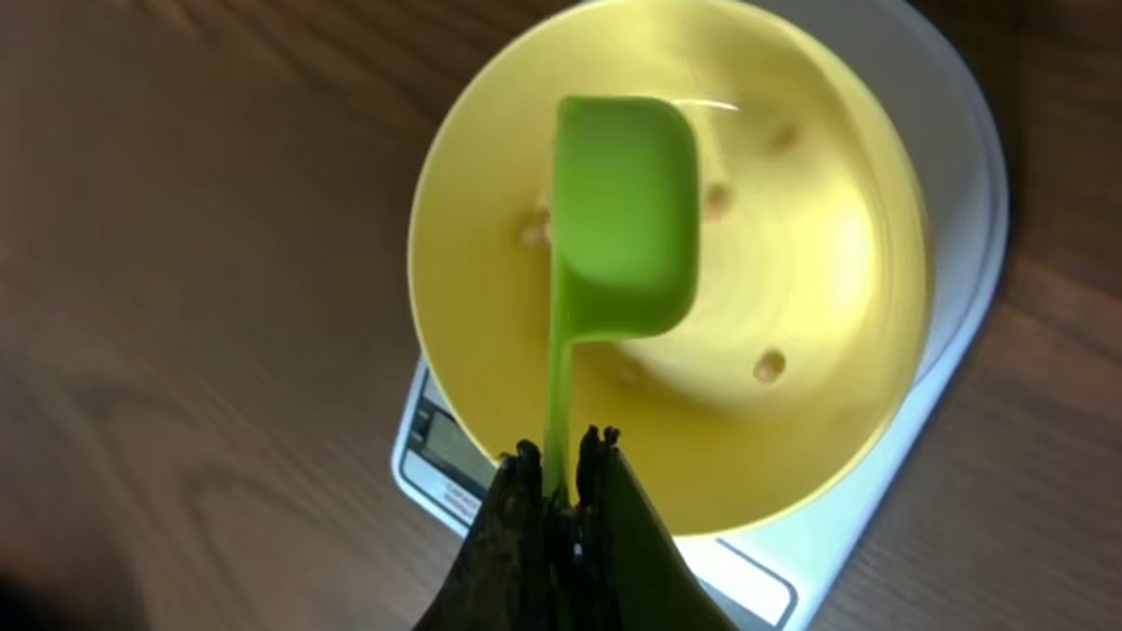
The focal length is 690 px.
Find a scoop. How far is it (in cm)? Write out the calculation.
Pixel: (623, 190)
Opposite edges: (551, 295), (691, 299)
Span in the image = √((691 − 551)² + (299 − 295)²) = 140 px
True span ≈ 2.2 cm
Depth = focal length × true span ÷ span in the image = 690 × 2.2 ÷ 140 = 10.8 cm
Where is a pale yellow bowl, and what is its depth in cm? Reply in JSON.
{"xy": [751, 401], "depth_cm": 17.5}
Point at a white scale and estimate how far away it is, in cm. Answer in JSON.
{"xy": [766, 568], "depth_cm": 19.9}
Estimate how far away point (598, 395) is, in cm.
18.9
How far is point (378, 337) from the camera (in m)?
0.290
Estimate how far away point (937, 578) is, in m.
0.198
